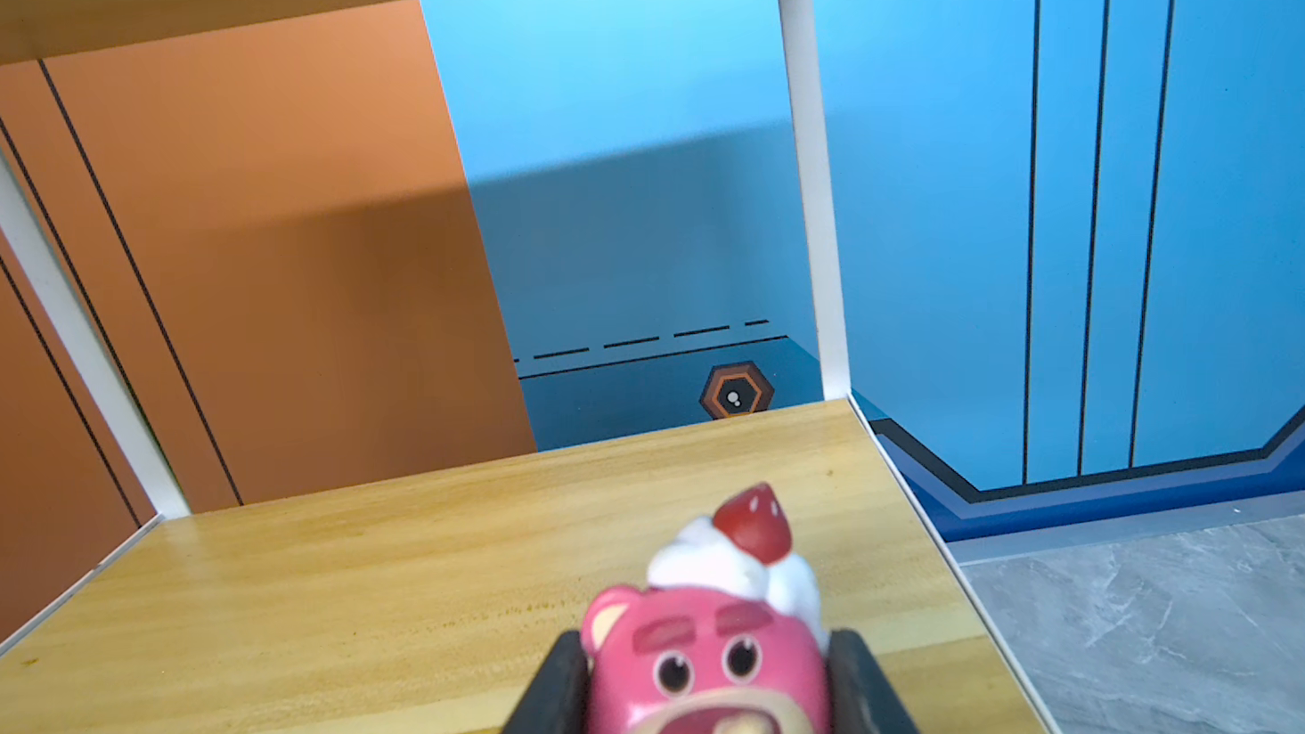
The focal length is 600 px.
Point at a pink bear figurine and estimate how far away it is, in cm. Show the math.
Position in the image: (709, 701)
Edge pixels: (590, 687), (825, 675)
Apparent size = sqrt((825 - 590)**2 + (687 - 675)**2) = 235 px
Actual size ~ 3.0 cm
Depth = focal length * actual size / apparent size = 600 * 3.0 / 235 = 7.7 cm
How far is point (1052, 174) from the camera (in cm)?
34.9
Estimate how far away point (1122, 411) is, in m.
0.40
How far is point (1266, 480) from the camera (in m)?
0.42
